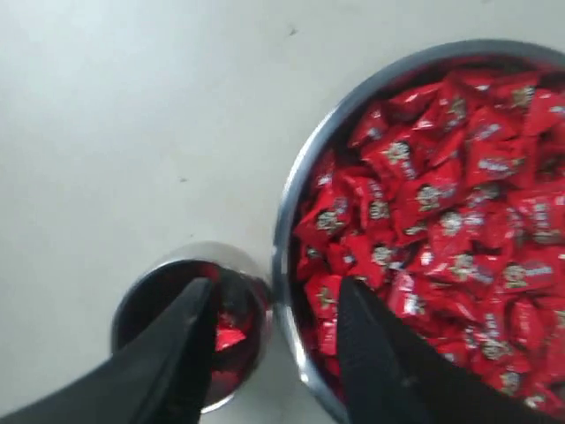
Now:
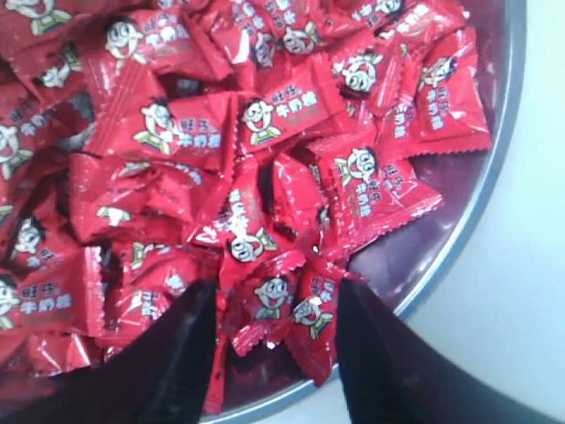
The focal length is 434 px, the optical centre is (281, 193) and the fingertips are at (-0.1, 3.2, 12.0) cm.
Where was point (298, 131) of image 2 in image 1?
[538, 286]
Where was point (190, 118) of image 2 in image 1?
[480, 265]
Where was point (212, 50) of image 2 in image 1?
[493, 233]
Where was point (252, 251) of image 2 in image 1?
[498, 352]
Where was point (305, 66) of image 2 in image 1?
[544, 251]
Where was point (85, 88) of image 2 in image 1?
[427, 239]
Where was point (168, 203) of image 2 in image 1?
[459, 309]
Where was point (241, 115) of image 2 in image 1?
[502, 270]
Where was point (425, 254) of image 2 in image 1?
out of view
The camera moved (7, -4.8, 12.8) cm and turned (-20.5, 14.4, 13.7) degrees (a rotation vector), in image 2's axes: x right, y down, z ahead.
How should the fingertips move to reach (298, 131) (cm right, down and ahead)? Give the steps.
Same point in image 1: (538, 286)
Lens distortion: small
Corrected for the turn = (538, 286) rotated by (20.5, -14.4, -13.7) degrees = (404, 83)
Disparity in x = 404 - 298 = 106 px
Pixels from centre = 404 - 281 = 123 px
Depth = (focal length × move right - pixels from centre × move ahead) / disparity = (434 × 7 - 123 × 12.8) / 106 = (3038 - 1574.4) / 106 = 1463.6 / 106 = 13.8 cm
Right of the camera = (x - centre x) × depth / focal length = (298 - 281) × 13.8 / 434 = 0.5 cm
Down from the camera = (y - centre y) × depth / focal length = (131 - 193) × 13.8 / 434 = -2.0 cm
From the fingertips = (right, down, depth) - fingertips = (0.5, -2.0, 13.8) - (-0.1, 3.2, 12.0) = (0.6, -5.2, 1.8) cm
Would the fingertips close on that exact spot? no
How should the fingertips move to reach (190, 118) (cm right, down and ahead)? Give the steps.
Same point in image 1: (480, 265)
Lens distortion: small
Corrected for the turn = (480, 265) rotated by (20.5, -14.4, -13.7) degrees = (354, 75)
Disparity in x = 354 - 190 = 164 px
Pixels from centre = 354 - 281 = 73 px
Depth = (focal length × move right - pixels from centre × move ahead) / disparity = (434 × 7 - 73 × 12.8) / 164 = (3038 - 934.4) / 164 = 2103.6 / 164 = 12.8 cm
Right of the camera = (x - centre x) × depth / focal length = (190 - 281) × 12.8 / 434 = -2.7 cm
Down from the camera = (y - centre y) × depth / focal length = (118 - 193) × 12.8 / 434 = -2.2 cm
From the fingertips = (right, down, depth) - fingertips = (-2.7, -2.2, 12.8) - (-0.1, 3.2, 12.0) = (-2.6, -5.4, 0.8) cm
Would the fingertips close on that exact spot? no
